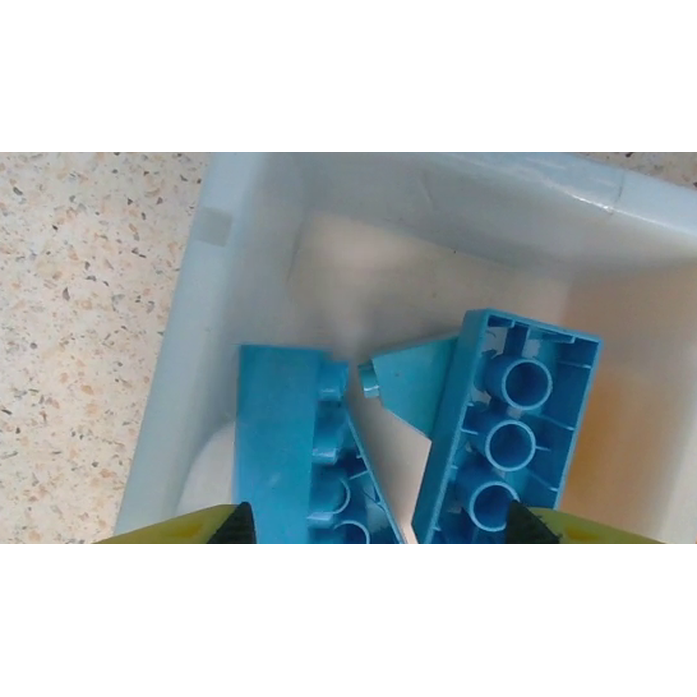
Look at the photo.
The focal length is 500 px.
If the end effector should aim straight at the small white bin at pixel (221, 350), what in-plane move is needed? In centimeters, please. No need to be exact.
left by 3, then up by 2

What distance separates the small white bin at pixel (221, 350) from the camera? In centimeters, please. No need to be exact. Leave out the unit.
11

